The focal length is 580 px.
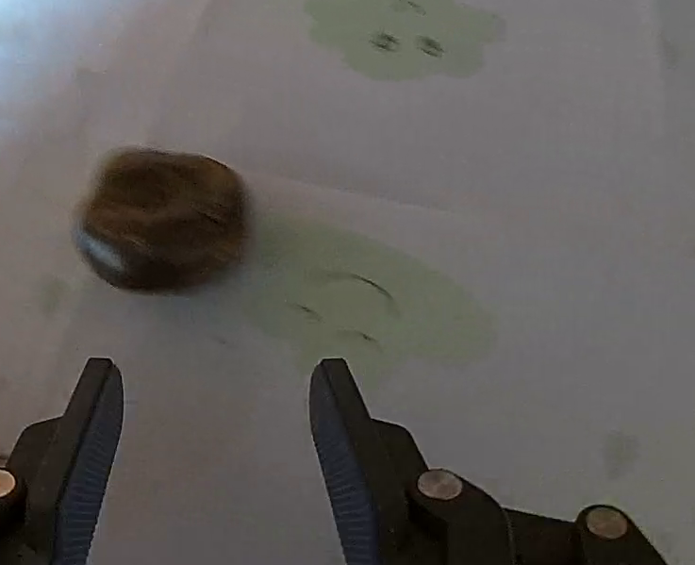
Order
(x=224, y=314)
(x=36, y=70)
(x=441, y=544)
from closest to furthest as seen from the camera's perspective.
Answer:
(x=441, y=544)
(x=224, y=314)
(x=36, y=70)

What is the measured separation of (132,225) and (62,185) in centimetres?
5.8

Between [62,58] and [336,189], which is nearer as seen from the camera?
[336,189]

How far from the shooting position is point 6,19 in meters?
0.204

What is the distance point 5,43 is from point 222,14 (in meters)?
0.100

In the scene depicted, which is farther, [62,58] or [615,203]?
[62,58]

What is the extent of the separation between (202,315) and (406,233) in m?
0.062

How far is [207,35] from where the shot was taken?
189 mm

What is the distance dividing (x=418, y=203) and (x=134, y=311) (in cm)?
8.9

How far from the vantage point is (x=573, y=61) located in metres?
0.174

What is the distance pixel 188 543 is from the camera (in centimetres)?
14.1

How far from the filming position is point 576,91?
171 mm

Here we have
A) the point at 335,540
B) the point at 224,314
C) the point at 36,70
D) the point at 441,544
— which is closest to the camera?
the point at 441,544

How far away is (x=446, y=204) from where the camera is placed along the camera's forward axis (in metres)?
0.165

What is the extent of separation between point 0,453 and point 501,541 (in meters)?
0.149

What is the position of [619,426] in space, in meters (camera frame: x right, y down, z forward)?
(0.075, 0.040, 0.143)

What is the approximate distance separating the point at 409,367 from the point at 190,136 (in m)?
0.100

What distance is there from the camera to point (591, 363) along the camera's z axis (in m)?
0.148

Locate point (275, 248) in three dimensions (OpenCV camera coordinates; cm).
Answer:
(-2.1, -1.0, 16.6)

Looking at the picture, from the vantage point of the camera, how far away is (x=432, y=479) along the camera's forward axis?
85 millimetres

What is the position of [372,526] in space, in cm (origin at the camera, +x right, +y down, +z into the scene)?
(0.5, 3.4, 7.7)

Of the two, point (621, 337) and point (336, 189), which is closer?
point (621, 337)

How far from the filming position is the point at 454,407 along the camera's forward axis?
0.149 m
